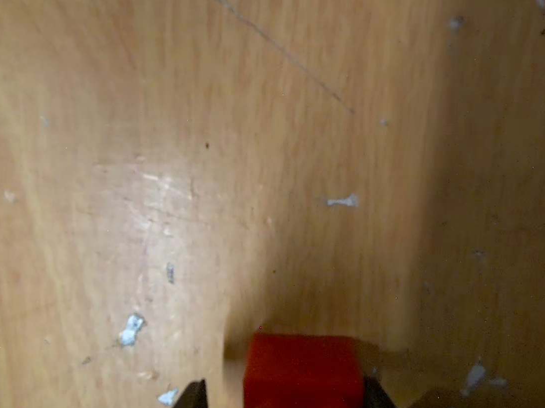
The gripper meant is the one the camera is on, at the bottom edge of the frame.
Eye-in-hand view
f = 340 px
- sideways + vertical offset from gripper axis to the red lego brick at <301, 392>
Use cm. Number only. Count right and up as positive.
= 0.7, 0.7
